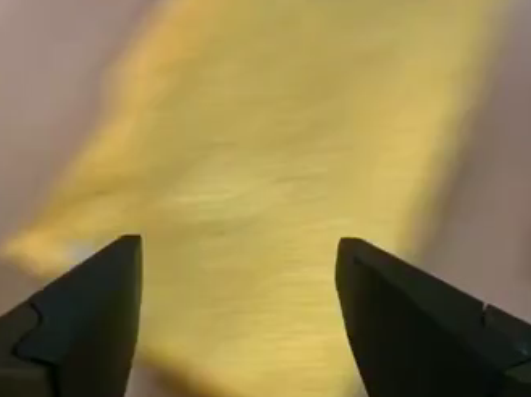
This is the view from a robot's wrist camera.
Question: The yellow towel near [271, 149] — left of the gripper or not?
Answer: No.

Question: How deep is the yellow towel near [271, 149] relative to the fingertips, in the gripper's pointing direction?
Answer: Approximately 140 mm.

